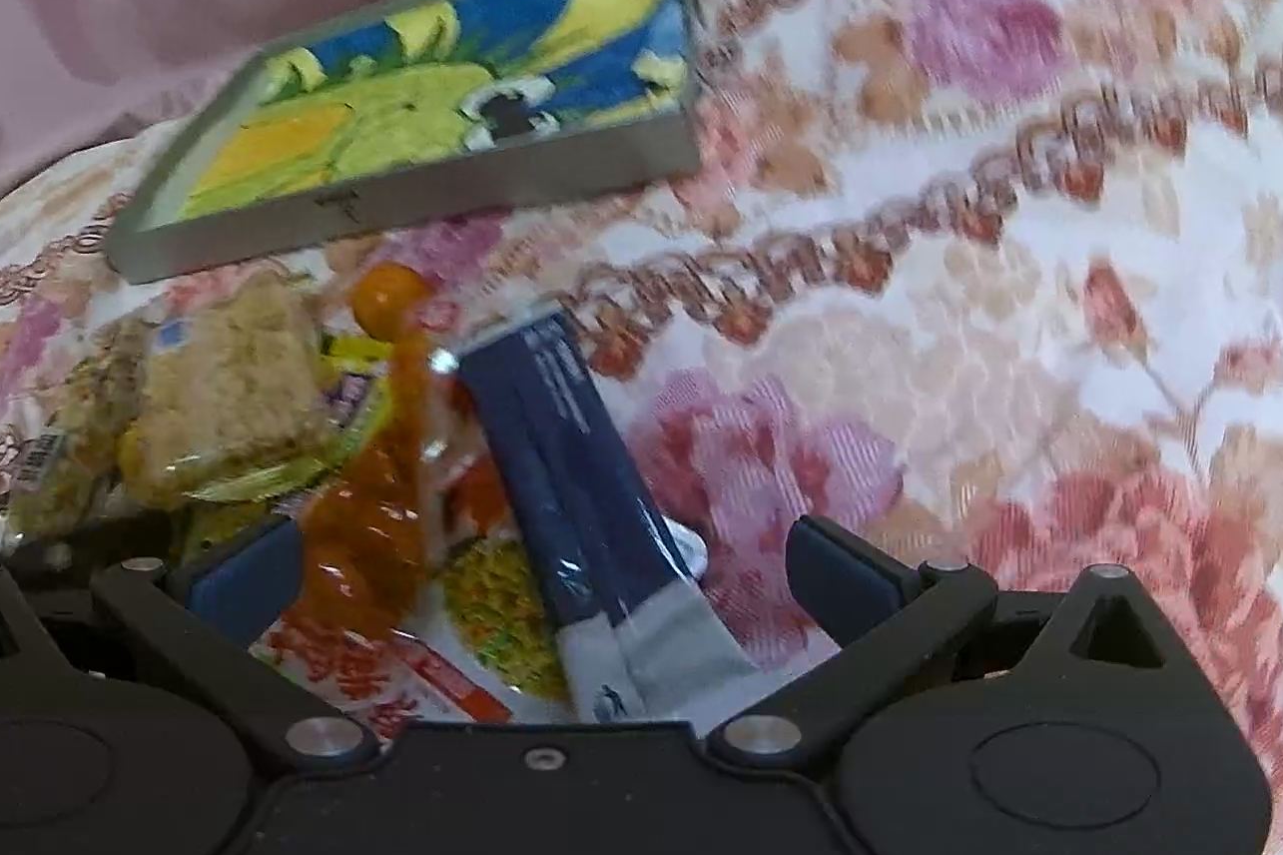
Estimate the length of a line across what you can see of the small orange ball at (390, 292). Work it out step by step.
Real size ~ 3.1 cm
Edge pixels: (363, 329), (410, 267)
Size in the image = sqrt((410 - 363)**2 + (329 - 267)**2) = 78 px
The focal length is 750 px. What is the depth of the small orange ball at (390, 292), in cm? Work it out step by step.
Depth = focal length * real size / size in the image = 750 * 3.1 / 78 = 29.8 cm
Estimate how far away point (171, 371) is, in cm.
27.7
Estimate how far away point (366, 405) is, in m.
0.270
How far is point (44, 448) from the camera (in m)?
0.272
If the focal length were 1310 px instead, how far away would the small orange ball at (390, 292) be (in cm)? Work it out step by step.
Depth = focal length * real size / size in the image = 1310 * 3.1 / 78 = 52.1 cm
